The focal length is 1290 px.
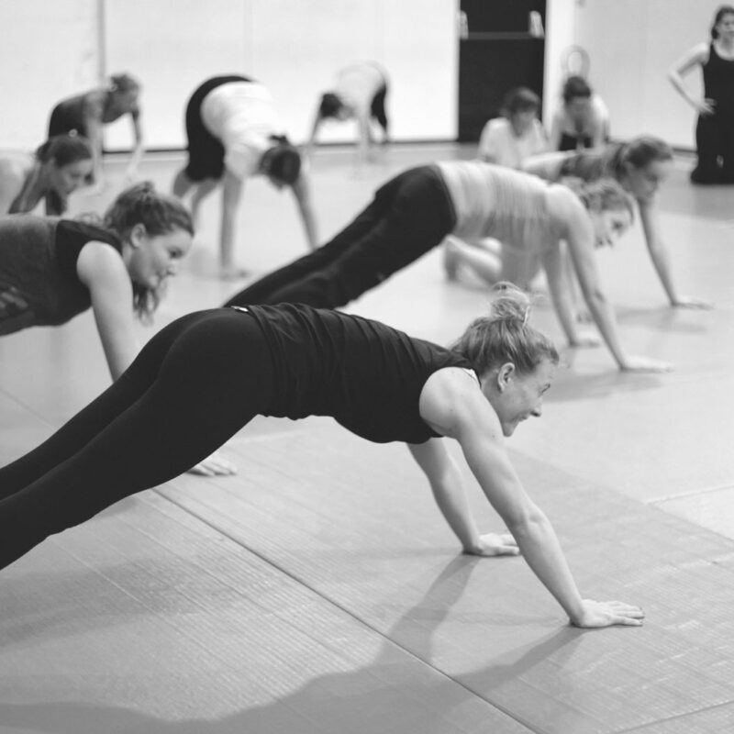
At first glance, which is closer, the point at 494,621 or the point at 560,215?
the point at 494,621

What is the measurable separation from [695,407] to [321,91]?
8.02 m

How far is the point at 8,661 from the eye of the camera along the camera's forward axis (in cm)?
254

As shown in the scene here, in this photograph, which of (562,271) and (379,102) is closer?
(562,271)

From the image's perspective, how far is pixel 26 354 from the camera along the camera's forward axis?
509 centimetres

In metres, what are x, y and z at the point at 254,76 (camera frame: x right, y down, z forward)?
(-1.00, -2.59, 11.51)

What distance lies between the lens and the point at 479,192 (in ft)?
15.3

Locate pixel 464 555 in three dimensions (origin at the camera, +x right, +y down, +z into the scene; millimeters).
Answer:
(235, 454, 3104)

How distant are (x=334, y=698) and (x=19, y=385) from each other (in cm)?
258

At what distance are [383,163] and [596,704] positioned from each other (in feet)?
29.4

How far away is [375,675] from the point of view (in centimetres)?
250

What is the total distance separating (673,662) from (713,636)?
16cm

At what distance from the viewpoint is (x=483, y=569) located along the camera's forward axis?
3025mm

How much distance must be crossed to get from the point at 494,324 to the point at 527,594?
64 cm

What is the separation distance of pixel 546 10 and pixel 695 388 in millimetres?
8708

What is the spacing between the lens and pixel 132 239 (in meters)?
3.35

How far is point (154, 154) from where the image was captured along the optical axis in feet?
36.7

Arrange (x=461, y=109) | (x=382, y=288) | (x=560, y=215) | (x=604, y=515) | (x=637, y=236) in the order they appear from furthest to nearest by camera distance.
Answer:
(x=461, y=109)
(x=637, y=236)
(x=382, y=288)
(x=560, y=215)
(x=604, y=515)

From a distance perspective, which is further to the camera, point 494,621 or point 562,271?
point 562,271

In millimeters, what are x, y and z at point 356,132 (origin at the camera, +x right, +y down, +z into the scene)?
(-99, -2204, 12117)

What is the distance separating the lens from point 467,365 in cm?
266

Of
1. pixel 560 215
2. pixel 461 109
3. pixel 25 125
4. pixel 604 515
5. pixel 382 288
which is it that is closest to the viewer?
pixel 604 515

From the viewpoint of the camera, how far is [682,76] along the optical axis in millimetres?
9734
